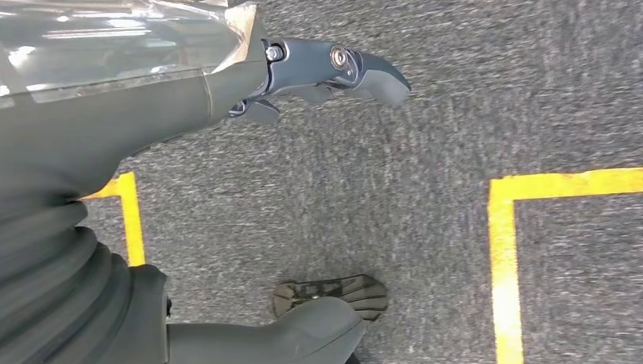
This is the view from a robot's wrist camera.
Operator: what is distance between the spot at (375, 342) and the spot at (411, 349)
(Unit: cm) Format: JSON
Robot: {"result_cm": 5.3}
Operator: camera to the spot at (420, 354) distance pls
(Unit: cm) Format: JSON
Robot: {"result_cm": 50.4}
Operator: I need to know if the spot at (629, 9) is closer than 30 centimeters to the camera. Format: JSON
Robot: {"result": false}
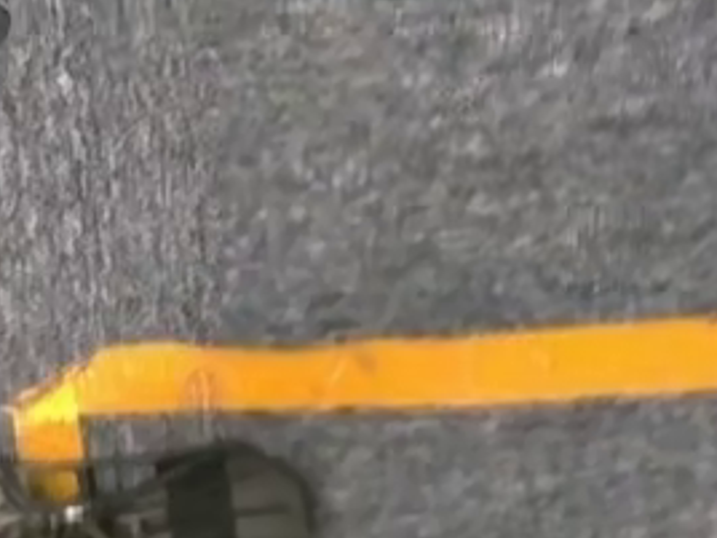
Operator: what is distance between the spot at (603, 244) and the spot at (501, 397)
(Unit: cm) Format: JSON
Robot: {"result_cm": 8.0}
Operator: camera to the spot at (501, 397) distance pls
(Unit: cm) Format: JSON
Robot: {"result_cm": 53.4}
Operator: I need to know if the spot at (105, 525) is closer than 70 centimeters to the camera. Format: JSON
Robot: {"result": true}
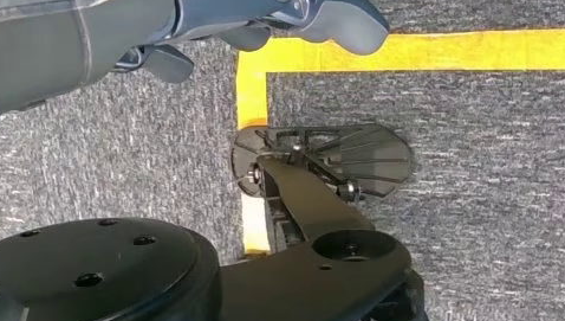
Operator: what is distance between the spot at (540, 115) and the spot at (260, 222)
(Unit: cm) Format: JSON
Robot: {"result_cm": 28.8}
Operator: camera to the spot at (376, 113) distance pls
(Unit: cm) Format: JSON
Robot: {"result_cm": 48.9}
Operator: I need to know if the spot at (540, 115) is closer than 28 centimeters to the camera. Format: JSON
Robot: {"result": false}
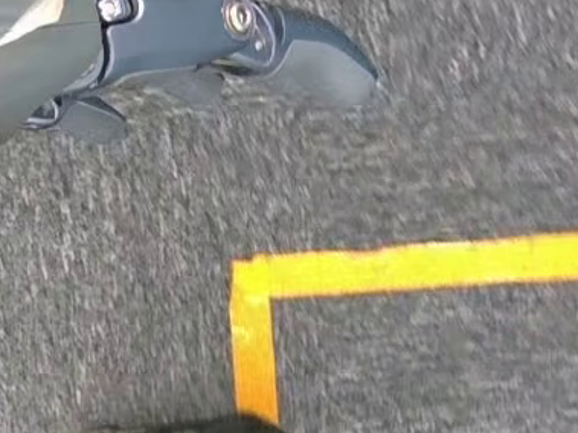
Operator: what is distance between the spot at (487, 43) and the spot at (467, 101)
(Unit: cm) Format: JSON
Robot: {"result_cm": 4.3}
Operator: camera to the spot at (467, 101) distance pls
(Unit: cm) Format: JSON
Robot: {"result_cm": 50.2}
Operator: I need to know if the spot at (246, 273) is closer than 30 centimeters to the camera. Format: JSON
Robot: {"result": false}
